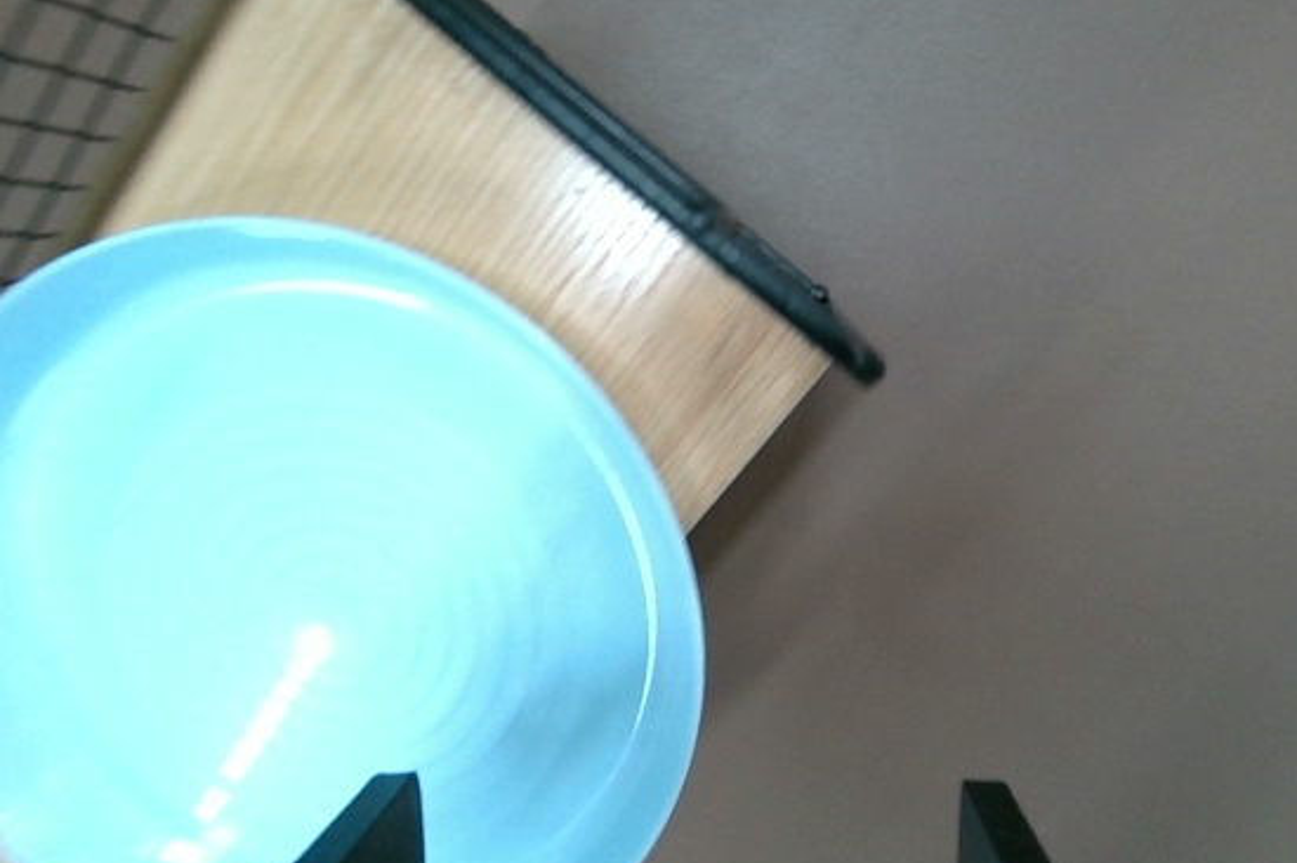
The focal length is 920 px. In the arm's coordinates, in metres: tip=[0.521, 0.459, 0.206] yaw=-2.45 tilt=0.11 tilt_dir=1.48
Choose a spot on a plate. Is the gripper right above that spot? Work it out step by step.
Plate: pixel (338, 534)
Spot straight below the gripper: (769, 511)
Gap right in the image ≈ -0.091 m
Gap up in the image ≈ 0.035 m (as if seen from straight overhead; perspective puts the point's pixel below the landing spot)
Image right, in the arm's axes = (cos(yaw), sin(yaw)) = (cos(-2.45), sin(-2.45)) = (-0.770, -0.638)
Image up, in the arm's axes = (-sin(yaw), cos(yaw)) = (0.638, -0.770)
Move = gap right × image right + gap up × image up = -0.091 × (-0.770, -0.638) + 0.035 × (0.638, -0.770) = (0.092, 0.031) m
Target = tip + move = (0.521, 0.459) + (0.092, 0.031) = (0.613, 0.490) m
Length of the move = √(0.092² + 0.031²) = 0.097 m
Lined up (within 0.02 m)? 0.097 ≥ 0.02, so no
